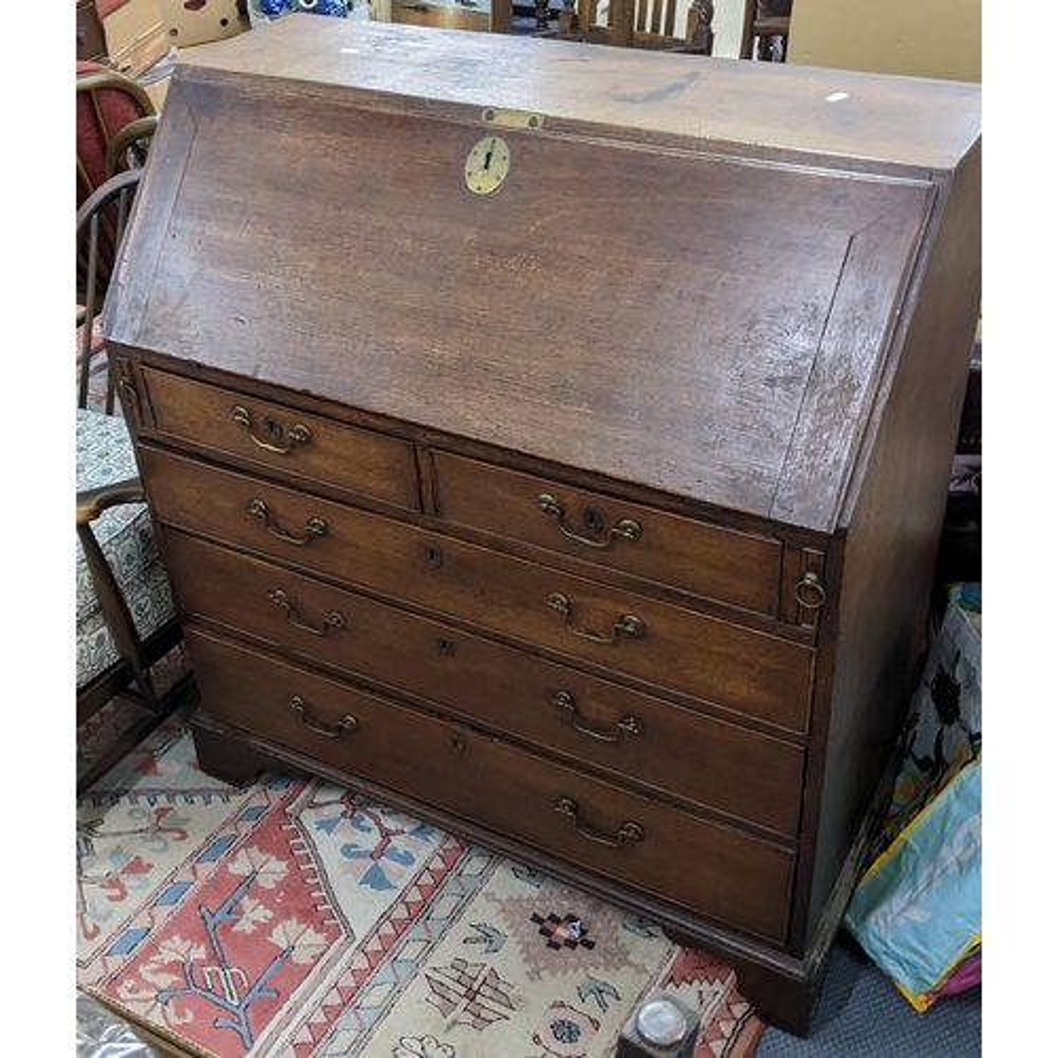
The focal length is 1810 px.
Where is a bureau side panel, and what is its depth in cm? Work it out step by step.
Position in the image: (896, 532)
Edge pixels: (807, 932), (978, 144)
Apparent size = sqrt((978 - 807)**2 + (932 - 144)**2) = 806 px
Actual size ~ 91.4 cm
Depth = focal length * actual size / apparent size = 1810 * 91.4 / 806 = 205.3 cm
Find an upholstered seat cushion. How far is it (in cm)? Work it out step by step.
Position in the image: (115, 546)
Edge pixels: (108, 415), (117, 659)
Apparent size = sqrt((117 - 108)**2 + (659 - 415)**2) = 244 px
Actual size ~ 34.8 cm
Depth = focal length * actual size / apparent size = 1810 * 34.8 / 244 = 258.1 cm
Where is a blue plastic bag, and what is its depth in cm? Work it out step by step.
Position in the image: (925, 894)
Edge pixels: (900, 991), (978, 756)
Apparent size = sqrt((978 - 900)**2 + (991 - 756)**2) = 248 px
Actual size ~ 31.1 cm
Depth = focal length * actual size / apparent size = 1810 * 31.1 / 248 = 227.0 cm
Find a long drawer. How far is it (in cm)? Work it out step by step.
Position in the image: (489, 589)
Edge pixels: (147, 475), (807, 690)
Apparent size = sqrt((807 - 147)**2 + (690 - 475)**2) = 694 px
Actual size ~ 81.1 cm
Depth = focal length * actual size / apparent size = 1810 * 81.1 / 694 = 211.5 cm
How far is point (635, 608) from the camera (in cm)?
201.0
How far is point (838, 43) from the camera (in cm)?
250.2
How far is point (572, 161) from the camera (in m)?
1.98
